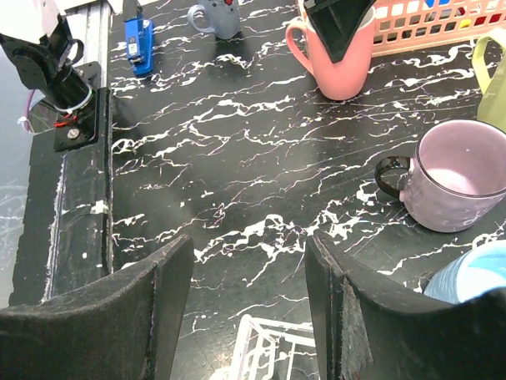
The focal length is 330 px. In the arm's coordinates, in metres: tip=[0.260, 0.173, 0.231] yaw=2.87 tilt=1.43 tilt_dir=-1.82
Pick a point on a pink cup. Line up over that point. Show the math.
Pink cup: at (339, 79)
Spot straight below the gripper: (288, 328)
Offset right in the picture ≈ 0.086 m
Offset up in the picture ≈ 0.296 m
Picture right, in the arm's axes = (cos(yaw), sin(yaw)) = (cos(2.87), sin(2.87)) = (-0.963, 0.268)
Picture up, in the arm's axes = (-sin(yaw), cos(yaw)) = (-0.268, -0.963)
Move = offset right * picture right + offset up * picture up = 0.086 * (-0.963, 0.268) + 0.296 * (-0.268, -0.963) = (-0.162, -0.262) m
New position = tip + move = (0.260, 0.173) + (-0.162, -0.262) = (0.098, -0.089) m
Distance to move = sqrt((-0.162)^2 + (-0.262)^2) = 0.308 m
Lined up before the move (within 0.02 m)? 0.308 >= 0.02, so no
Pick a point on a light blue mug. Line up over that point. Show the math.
Light blue mug: at (498, 263)
Spot straight below the gripper: (288, 328)
Offset right in the picture ≈ 0.188 m
Offset up in the picture ≈ 0.035 m
Picture right, in the arm's axes = (cos(yaw), sin(yaw)) = (cos(2.87), sin(2.87)) = (-0.963, 0.268)
Picture up, in the arm's axes = (-sin(yaw), cos(yaw)) = (-0.268, -0.963)
Move = offset right * picture right + offset up * picture up = 0.188 * (-0.963, 0.268) + 0.035 * (-0.268, -0.963) = (-0.190, 0.017) m
New position = tip + move = (0.260, 0.173) + (-0.190, 0.017) = (0.070, 0.190) m
Distance to move = sqrt((-0.190)^2 + 0.017^2) = 0.191 m
Lined up before the move (within 0.02 m)? 0.191 >= 0.02, so no
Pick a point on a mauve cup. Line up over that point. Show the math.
Mauve cup: at (465, 166)
Spot straight below the gripper: (288, 328)
Offset right in the picture ≈ 0.198 m
Offset up in the picture ≈ 0.145 m
Picture right, in the arm's axes = (cos(yaw), sin(yaw)) = (cos(2.87), sin(2.87)) = (-0.963, 0.268)
Picture up, in the arm's axes = (-sin(yaw), cos(yaw)) = (-0.268, -0.963)
Move = offset right * picture right + offset up * picture up = 0.198 * (-0.963, 0.268) + 0.145 * (-0.268, -0.963) = (-0.230, -0.087) m
New position = tip + move = (0.260, 0.173) + (-0.230, -0.087) = (0.030, 0.086) m
Distance to move = sqrt((-0.230)^2 + (-0.087)^2) = 0.246 m
Lined up before the move (within 0.02 m)? 0.246 >= 0.02, so no
